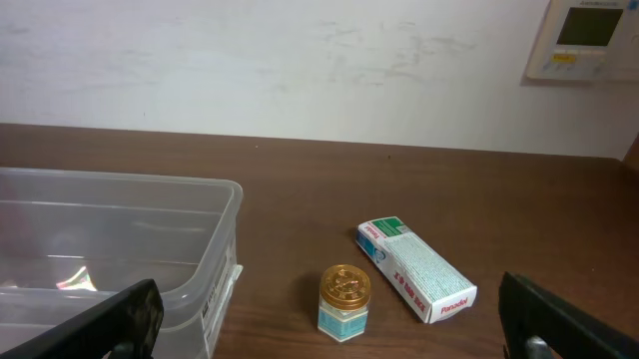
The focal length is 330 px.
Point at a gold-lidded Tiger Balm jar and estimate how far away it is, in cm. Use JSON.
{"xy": [344, 285], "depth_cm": 25.0}
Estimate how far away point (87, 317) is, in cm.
6.7
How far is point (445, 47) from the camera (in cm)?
53.2
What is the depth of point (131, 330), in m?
0.075
